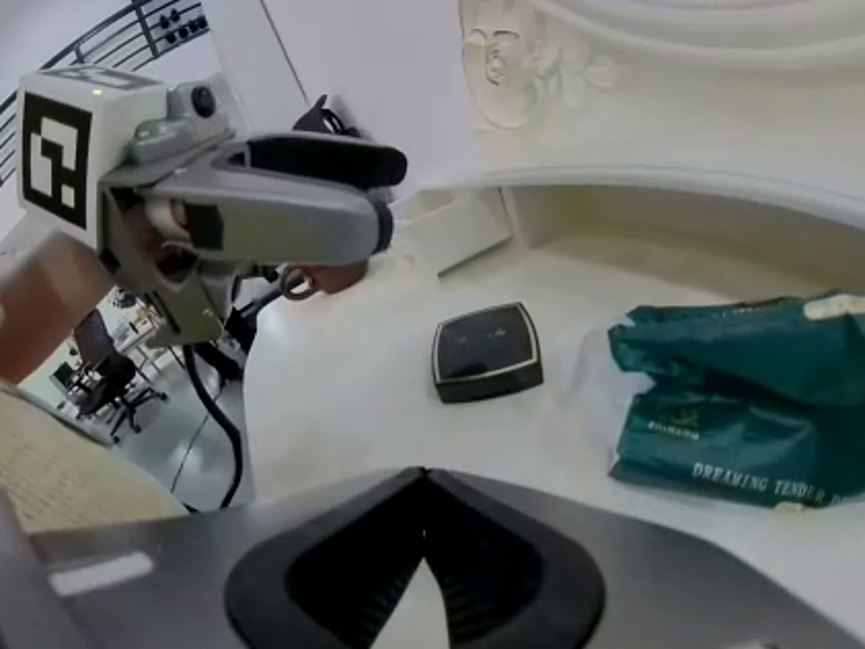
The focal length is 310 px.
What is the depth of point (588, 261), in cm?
25.4
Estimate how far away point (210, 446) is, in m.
1.73
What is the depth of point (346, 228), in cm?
10.5
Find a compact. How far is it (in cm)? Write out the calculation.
Position in the image: (487, 352)
Edge pixels: (431, 364), (536, 343)
Apparent size = sqrt((536 - 431)^2 + (364 - 343)^2) = 107 px
True size: about 6.4 cm
Distance from the camera = focal length * true size / apparent size = 310 * 6.4 / 107 = 18.5 cm
